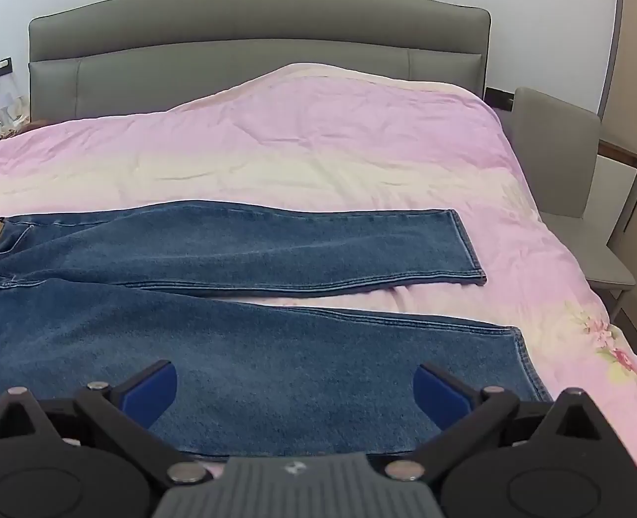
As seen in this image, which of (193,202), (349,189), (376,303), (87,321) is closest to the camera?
(87,321)

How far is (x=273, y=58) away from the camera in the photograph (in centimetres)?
118.6

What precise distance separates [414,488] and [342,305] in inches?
17.55

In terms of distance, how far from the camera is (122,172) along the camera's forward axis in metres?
0.77

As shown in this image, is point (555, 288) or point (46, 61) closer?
point (555, 288)

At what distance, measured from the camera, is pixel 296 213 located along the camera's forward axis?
662mm

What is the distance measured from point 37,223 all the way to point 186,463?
71.9 centimetres

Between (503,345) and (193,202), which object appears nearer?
(503,345)

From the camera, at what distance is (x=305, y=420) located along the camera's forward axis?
0.33 metres

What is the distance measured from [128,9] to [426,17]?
1.14 m

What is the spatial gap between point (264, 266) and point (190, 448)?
28.9 cm

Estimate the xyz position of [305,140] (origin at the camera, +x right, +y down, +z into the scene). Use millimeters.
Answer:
(-33, -316, 952)

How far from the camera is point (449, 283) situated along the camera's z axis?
0.56 meters

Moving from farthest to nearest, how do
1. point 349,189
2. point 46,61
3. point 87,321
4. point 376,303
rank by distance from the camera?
point 46,61, point 349,189, point 376,303, point 87,321

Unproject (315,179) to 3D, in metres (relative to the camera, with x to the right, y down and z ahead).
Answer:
(-0.006, -0.179, 0.817)

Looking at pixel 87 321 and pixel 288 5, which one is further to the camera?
pixel 288 5

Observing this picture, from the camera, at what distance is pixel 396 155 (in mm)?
935

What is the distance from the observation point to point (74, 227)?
56.1 centimetres

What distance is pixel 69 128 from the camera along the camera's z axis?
91.4cm

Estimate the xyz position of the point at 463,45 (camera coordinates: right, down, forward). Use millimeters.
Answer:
(583, -846, 1208)

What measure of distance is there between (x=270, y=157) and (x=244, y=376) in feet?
2.10

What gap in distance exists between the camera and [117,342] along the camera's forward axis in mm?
381

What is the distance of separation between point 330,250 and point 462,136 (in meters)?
0.69
